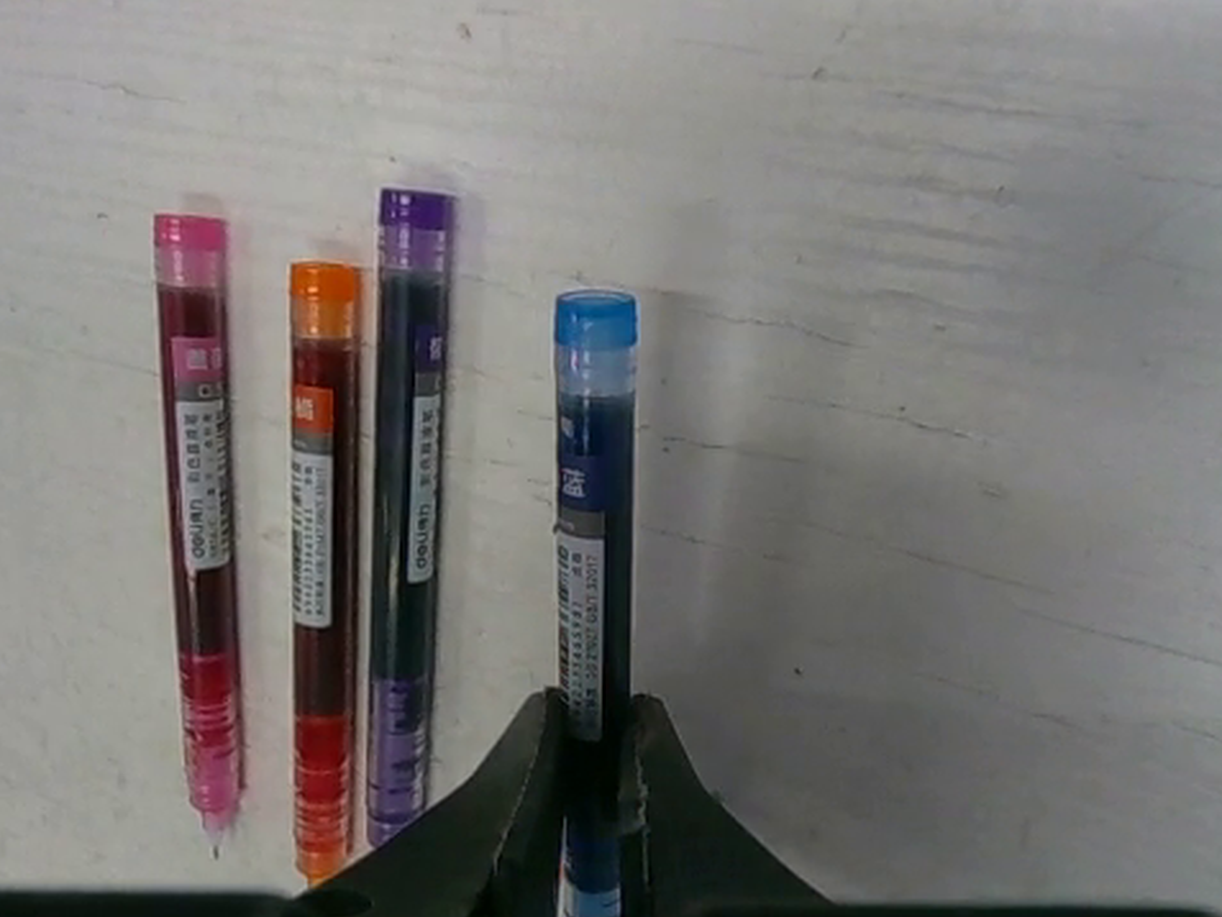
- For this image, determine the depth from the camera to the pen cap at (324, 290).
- about 15.1 cm
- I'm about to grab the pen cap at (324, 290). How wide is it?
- about 1.0 cm
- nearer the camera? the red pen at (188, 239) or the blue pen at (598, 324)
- the blue pen
